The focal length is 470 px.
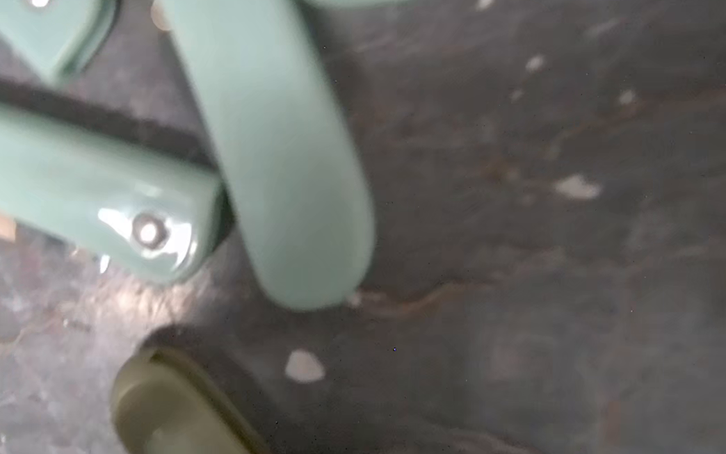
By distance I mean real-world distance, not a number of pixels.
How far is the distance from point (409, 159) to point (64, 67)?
0.063 meters

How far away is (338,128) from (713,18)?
0.053 m

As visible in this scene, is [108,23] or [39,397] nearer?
[108,23]

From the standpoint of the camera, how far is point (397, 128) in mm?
83

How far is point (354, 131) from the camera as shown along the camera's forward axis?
0.271 feet

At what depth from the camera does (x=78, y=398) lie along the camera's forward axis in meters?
0.096

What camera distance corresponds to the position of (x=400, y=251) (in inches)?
3.48

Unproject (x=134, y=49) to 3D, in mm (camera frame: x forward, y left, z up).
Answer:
(77, 41, 30)

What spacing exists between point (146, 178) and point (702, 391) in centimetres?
10.0

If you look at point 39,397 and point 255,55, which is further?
point 39,397

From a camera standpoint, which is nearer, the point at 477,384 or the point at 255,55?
the point at 255,55

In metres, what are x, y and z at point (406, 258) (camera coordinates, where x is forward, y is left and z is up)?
(0.089, -0.007, -0.005)

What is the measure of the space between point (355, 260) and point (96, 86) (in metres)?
0.057

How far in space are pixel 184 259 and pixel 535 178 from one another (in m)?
0.061

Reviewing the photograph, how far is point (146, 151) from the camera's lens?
81 mm

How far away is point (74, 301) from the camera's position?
3.53 inches

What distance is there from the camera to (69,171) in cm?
7.7

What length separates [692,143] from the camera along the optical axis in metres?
0.085

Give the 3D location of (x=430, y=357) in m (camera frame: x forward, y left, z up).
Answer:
(0.093, -0.011, -0.023)

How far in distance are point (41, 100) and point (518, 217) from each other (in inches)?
3.54

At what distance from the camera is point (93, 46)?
0.076 meters
